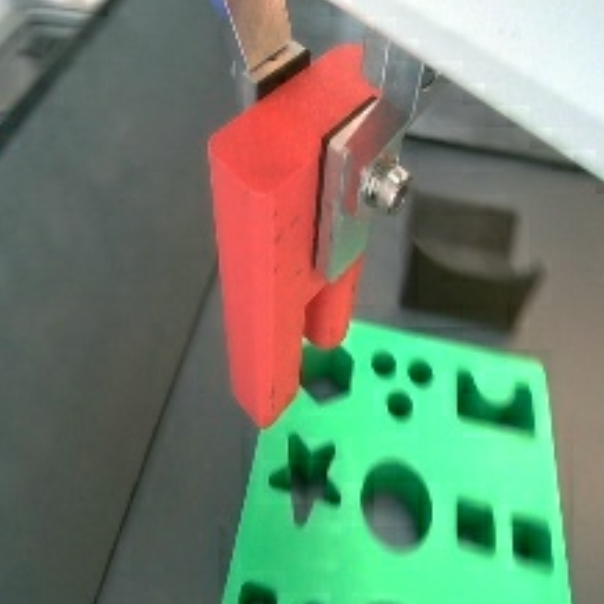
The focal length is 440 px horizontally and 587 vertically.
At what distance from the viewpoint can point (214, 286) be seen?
48.8 centimetres

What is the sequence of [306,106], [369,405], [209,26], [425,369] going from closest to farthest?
1. [306,106]
2. [369,405]
3. [425,369]
4. [209,26]

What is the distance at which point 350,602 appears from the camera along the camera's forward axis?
0.961 feet

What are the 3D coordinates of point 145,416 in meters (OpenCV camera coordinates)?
(-0.145, 0.080, 0.393)

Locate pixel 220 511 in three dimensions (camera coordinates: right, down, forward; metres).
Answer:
(-0.071, 0.135, 0.369)

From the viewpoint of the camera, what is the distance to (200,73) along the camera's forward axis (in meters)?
0.535

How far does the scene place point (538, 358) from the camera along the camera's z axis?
0.446 metres

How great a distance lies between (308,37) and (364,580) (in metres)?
0.526

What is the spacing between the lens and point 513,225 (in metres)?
0.496

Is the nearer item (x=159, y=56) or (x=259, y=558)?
(x=259, y=558)

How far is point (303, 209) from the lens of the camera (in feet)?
0.416

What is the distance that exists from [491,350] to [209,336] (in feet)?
0.954

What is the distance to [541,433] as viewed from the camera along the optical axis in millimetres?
353

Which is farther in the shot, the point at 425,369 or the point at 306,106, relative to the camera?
the point at 425,369

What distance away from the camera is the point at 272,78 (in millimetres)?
132

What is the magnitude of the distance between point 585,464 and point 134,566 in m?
0.395

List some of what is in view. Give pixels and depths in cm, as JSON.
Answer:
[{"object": "board", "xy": [400, 519], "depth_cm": 36.4}]

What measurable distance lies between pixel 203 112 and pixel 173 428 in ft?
0.953
